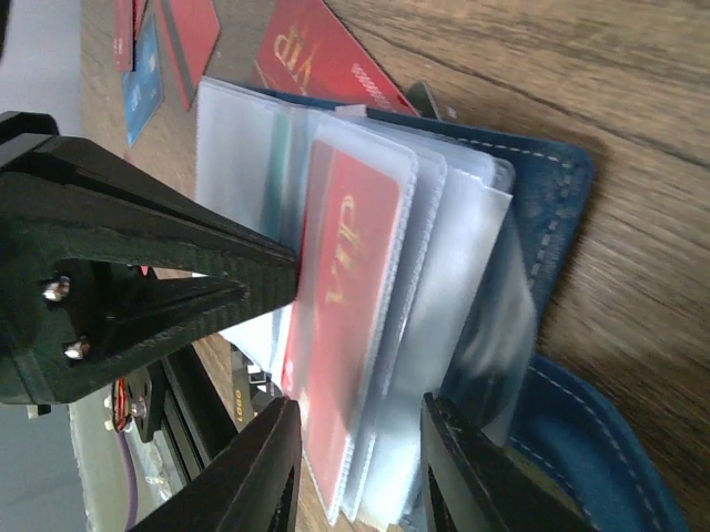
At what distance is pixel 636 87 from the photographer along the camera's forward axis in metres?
0.071

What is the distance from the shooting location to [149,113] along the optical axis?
0.274 m

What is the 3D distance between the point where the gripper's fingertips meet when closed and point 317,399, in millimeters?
28

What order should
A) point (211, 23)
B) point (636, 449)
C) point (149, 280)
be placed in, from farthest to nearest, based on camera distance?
point (211, 23)
point (149, 280)
point (636, 449)

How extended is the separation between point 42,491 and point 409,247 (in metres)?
3.750

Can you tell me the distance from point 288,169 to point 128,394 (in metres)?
0.291

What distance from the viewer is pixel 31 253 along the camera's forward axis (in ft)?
0.328

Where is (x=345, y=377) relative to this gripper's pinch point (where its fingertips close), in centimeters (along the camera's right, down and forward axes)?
(-0.3, -0.7, 1.1)

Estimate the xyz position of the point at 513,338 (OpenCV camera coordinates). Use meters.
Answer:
(0.032, 0.015, 0.087)

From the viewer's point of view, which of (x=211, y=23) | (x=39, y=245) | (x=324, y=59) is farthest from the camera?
(x=211, y=23)

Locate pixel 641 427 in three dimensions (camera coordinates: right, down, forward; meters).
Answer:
(0.050, 0.028, 0.074)

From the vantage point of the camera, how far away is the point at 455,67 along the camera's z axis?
0.097 meters

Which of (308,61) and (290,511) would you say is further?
(308,61)

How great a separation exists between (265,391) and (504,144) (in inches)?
5.44

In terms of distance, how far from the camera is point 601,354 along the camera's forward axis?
0.255 feet

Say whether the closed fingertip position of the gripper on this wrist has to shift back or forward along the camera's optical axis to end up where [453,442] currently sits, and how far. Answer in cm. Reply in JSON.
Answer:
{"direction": "back", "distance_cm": 2.3}

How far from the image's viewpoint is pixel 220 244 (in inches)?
4.71

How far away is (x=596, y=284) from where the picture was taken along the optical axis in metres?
0.078

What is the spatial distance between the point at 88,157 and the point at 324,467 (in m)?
0.110

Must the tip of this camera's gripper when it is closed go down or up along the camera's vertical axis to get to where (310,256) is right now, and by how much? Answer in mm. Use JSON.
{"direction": "up", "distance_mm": 37}

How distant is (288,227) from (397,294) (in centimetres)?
5.3

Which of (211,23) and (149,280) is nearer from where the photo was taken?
(149,280)

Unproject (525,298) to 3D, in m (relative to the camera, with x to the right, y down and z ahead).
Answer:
(0.034, 0.006, 0.085)

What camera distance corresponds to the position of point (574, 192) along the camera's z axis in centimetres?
7.6

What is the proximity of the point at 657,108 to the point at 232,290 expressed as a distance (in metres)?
0.113

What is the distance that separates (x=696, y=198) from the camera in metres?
0.066

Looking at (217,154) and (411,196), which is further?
(217,154)
